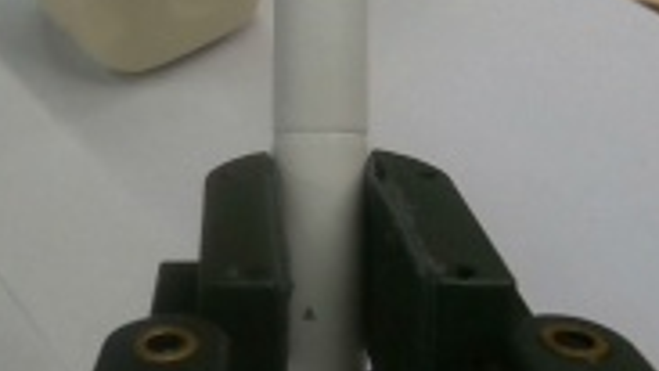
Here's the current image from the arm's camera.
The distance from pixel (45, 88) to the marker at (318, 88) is 23.9 centimeters.
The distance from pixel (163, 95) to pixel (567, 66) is 16.7 centimeters.
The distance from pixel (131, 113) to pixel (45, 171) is 4.1 centimeters.
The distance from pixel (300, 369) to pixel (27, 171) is 21.0 centimeters.
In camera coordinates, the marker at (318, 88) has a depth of 9.0 centimeters.
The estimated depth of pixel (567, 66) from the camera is 33.6 centimeters.
